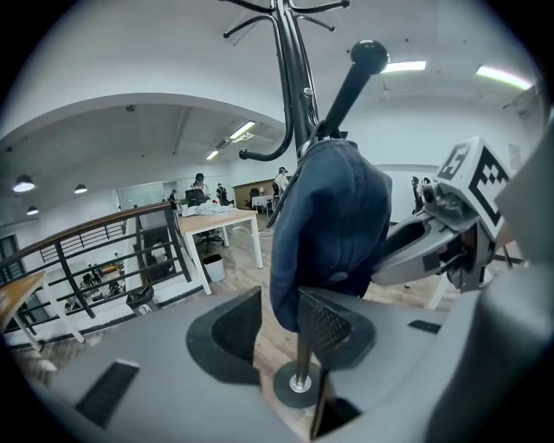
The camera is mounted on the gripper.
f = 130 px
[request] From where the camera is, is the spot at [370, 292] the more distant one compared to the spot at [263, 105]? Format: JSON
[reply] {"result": false}
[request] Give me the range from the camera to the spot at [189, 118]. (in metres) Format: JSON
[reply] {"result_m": 2.61}
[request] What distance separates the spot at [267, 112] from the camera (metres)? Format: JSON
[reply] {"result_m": 1.63}
